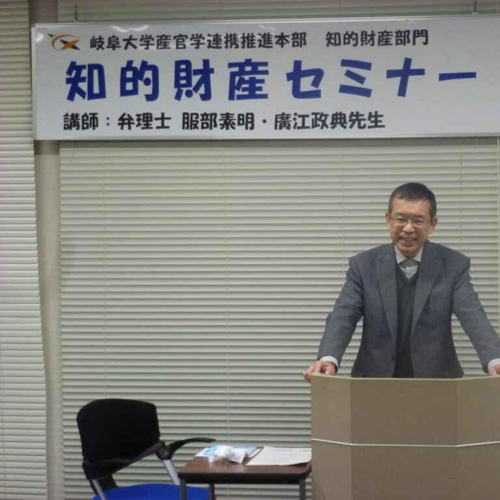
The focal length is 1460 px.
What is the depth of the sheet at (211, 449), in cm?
505.0
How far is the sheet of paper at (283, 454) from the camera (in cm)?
495.1
